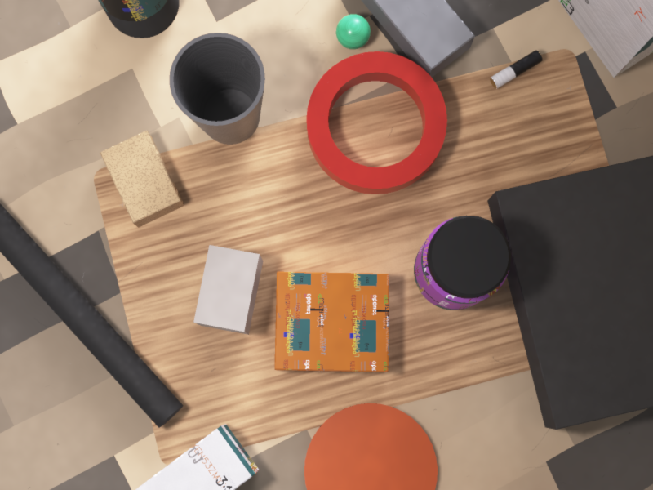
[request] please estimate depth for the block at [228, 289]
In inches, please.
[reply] 30.3
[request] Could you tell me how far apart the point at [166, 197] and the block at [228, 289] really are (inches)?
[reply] 3.6
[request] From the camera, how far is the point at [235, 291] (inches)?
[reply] 30.3
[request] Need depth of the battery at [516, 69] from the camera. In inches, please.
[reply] 32.6
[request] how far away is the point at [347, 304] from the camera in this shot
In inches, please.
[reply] 31.0
